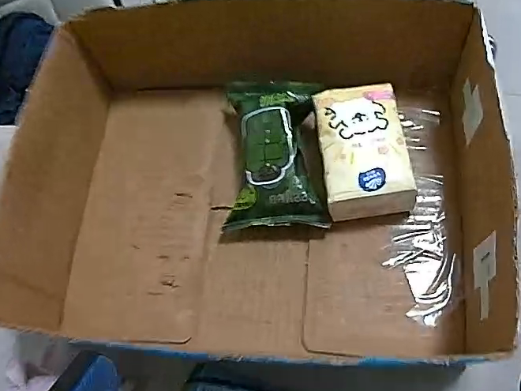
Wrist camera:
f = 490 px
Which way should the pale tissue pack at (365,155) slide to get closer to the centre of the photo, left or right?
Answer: left
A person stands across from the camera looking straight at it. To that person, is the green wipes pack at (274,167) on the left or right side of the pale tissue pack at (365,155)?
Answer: right
